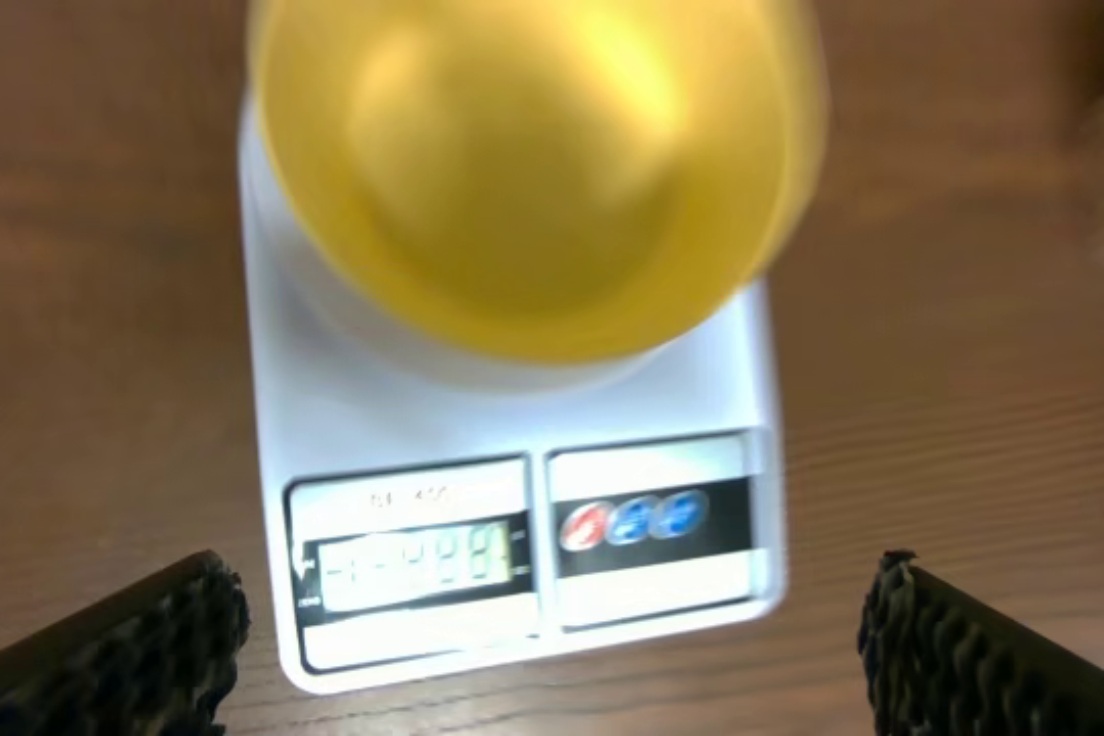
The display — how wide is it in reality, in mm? 20
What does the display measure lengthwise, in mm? 52
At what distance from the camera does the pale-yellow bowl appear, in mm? 179
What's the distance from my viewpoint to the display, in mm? 186
